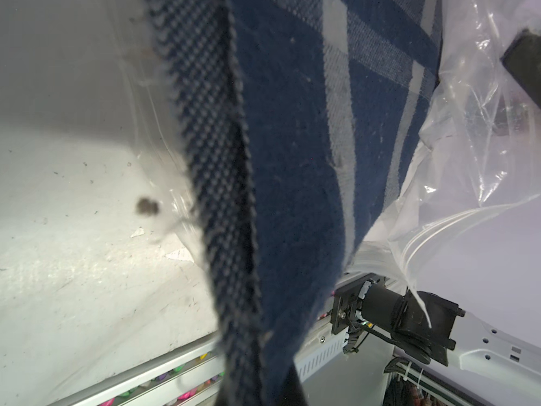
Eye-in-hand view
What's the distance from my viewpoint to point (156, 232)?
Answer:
20.4 cm
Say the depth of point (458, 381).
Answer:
61.6 cm
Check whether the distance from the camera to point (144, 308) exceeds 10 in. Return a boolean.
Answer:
false
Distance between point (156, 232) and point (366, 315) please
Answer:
40.5 cm
